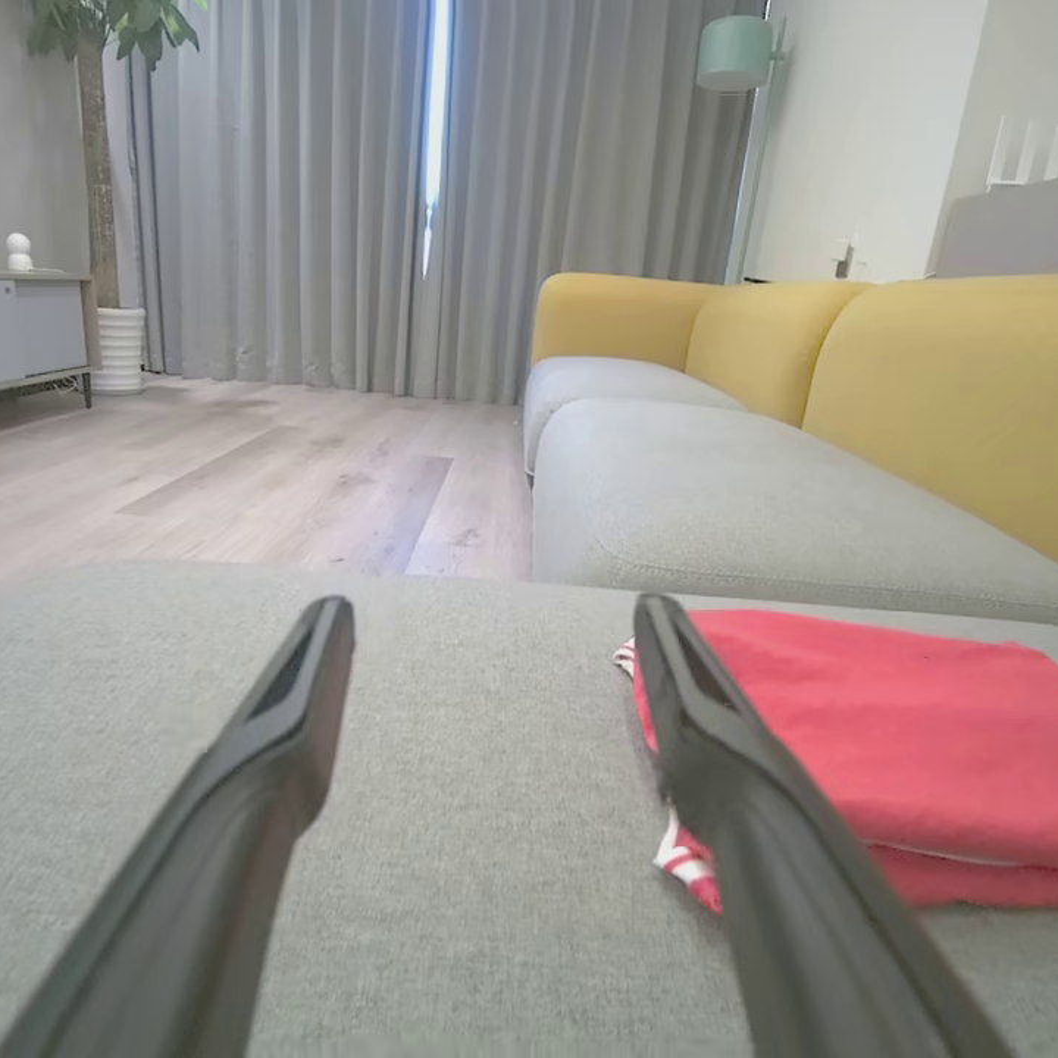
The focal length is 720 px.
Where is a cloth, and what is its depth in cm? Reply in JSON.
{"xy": [1014, 810], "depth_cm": 24.5}
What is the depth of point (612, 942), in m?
0.23
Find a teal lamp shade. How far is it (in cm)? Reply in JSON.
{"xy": [720, 49], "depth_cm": 279.5}
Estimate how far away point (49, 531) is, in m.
1.55
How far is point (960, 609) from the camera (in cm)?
68.4
